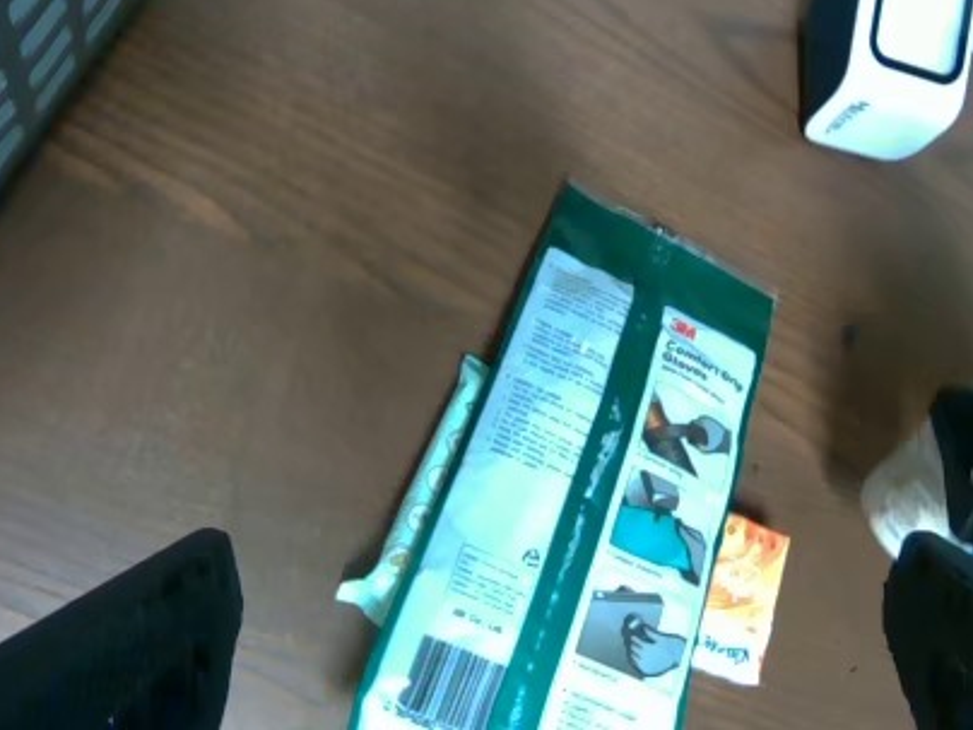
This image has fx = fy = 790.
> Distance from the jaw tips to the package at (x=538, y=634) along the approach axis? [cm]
It's 16.0 centimeters.
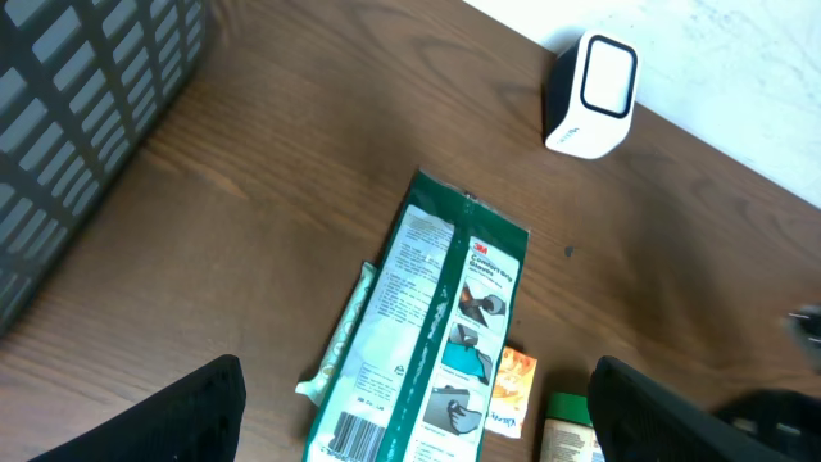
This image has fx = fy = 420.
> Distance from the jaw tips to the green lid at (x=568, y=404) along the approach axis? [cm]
It's 20.2 centimeters.
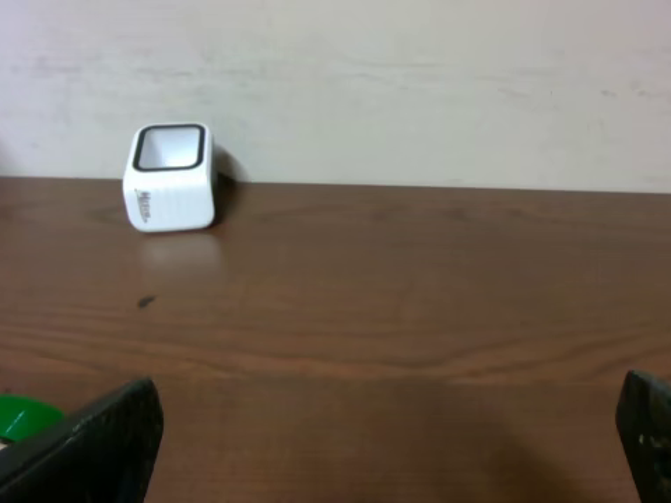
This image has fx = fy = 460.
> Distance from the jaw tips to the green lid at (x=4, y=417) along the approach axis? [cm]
It's 8.5 centimeters.
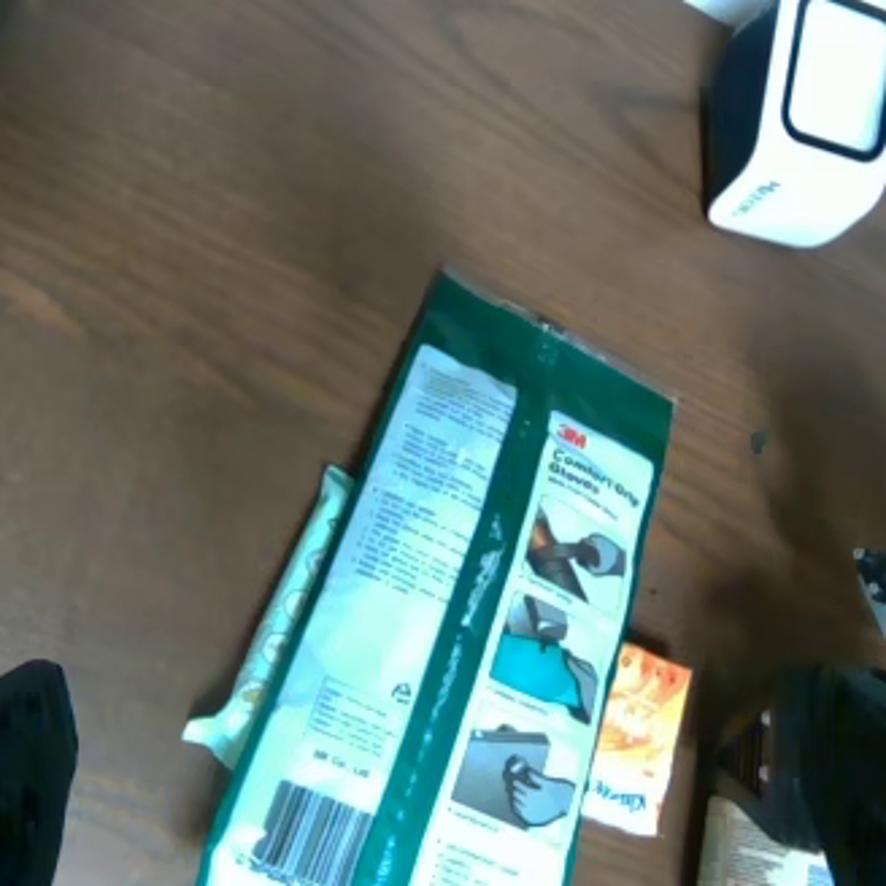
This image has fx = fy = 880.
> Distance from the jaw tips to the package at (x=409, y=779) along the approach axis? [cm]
It's 16.0 centimeters.
